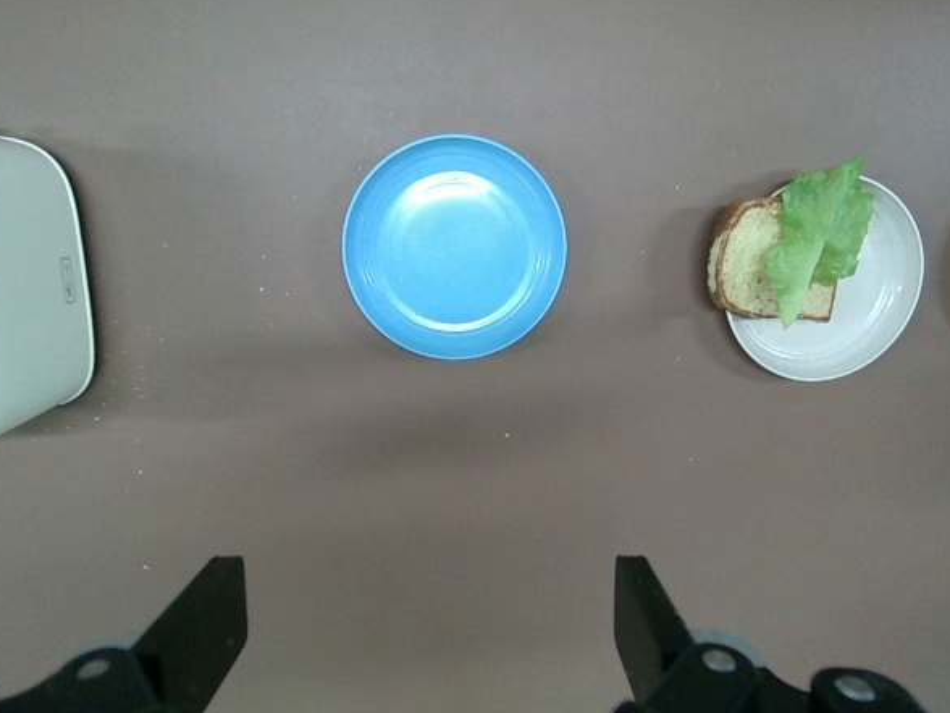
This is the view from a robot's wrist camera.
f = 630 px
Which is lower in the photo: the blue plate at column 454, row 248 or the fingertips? the fingertips
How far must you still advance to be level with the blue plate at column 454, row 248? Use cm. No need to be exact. 42
